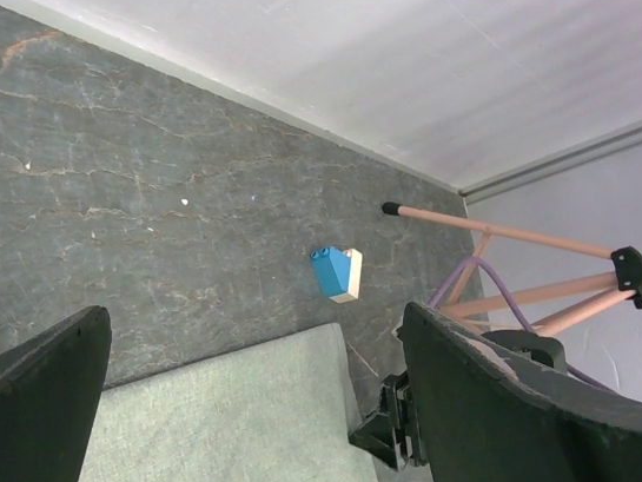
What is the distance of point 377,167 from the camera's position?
82.2 cm

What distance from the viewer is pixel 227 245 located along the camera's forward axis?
0.55 metres

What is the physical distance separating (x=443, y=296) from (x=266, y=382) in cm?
41.1

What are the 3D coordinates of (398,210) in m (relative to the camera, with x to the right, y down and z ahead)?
(0.114, -0.046, 0.784)

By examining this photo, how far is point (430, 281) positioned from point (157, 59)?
531 millimetres

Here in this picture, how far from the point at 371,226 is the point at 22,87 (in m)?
0.49

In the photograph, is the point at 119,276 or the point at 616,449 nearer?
the point at 616,449

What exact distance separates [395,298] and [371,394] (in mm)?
155

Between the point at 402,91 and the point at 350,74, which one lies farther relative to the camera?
the point at 402,91

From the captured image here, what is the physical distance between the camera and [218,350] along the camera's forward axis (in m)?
0.50

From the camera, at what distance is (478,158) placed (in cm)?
93.7

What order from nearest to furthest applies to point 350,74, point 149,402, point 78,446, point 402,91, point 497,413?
point 497,413, point 78,446, point 149,402, point 350,74, point 402,91

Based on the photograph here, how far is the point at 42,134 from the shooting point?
1.397 ft

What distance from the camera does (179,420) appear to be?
0.45 m

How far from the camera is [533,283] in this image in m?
0.95

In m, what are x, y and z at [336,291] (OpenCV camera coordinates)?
(0.017, 0.063, 0.633)

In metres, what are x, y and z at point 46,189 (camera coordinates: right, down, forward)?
(-0.237, -0.045, 0.414)

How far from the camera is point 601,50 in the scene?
2.226 ft

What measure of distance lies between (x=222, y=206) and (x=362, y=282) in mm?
240

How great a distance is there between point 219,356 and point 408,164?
0.54 metres

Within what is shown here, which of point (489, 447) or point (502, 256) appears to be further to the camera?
point (502, 256)

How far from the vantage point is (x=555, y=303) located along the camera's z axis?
918 mm

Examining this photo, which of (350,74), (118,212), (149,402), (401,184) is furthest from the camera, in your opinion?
(401,184)
